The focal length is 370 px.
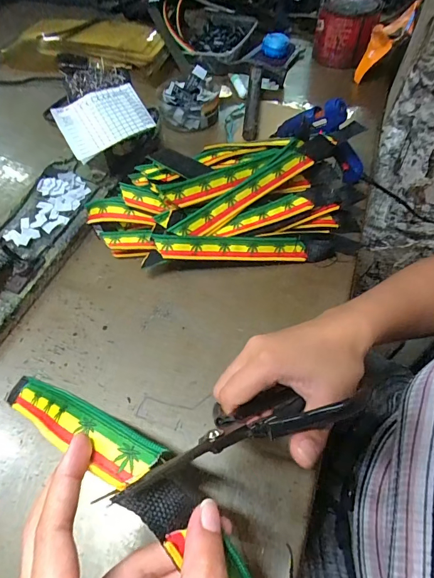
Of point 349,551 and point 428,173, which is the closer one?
point 349,551

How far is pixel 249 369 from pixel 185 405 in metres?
0.117

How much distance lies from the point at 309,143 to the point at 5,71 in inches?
25.23

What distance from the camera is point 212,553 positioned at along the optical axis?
0.159 metres

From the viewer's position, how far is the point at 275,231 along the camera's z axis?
0.425m

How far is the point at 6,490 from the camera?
30.8cm

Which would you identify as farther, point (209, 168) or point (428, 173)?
point (428, 173)

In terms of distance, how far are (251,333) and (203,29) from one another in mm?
681

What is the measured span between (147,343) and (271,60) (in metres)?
0.589

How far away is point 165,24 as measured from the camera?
68.6 centimetres

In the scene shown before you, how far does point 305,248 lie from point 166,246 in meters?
0.159

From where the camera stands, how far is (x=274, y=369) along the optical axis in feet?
0.808

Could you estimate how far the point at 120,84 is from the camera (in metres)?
0.452

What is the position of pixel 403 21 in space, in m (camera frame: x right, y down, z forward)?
(0.310, -0.445, 0.606)

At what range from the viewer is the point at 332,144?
441mm

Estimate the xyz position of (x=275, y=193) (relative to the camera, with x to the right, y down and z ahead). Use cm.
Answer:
(6.9, -11.3, 43.0)

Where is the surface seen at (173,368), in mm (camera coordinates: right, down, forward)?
(-44, 80, 366)

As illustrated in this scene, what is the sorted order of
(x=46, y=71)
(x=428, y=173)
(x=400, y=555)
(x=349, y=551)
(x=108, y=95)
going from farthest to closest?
1. (x=46, y=71)
2. (x=428, y=173)
3. (x=108, y=95)
4. (x=349, y=551)
5. (x=400, y=555)

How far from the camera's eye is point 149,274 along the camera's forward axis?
0.425 meters

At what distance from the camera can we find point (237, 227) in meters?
0.421

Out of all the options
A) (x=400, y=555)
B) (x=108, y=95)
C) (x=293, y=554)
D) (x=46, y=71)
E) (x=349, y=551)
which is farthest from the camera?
(x=46, y=71)

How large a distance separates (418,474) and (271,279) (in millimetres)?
239

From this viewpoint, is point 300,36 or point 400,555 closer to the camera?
point 400,555
